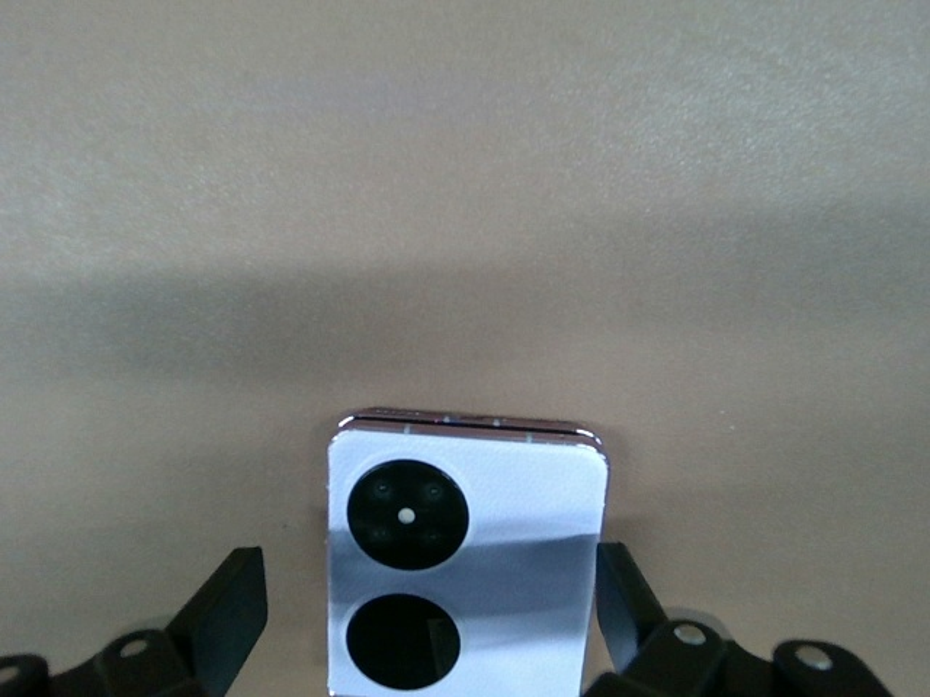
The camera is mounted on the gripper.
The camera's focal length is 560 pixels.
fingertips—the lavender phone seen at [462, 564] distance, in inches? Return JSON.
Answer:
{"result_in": 0.6}
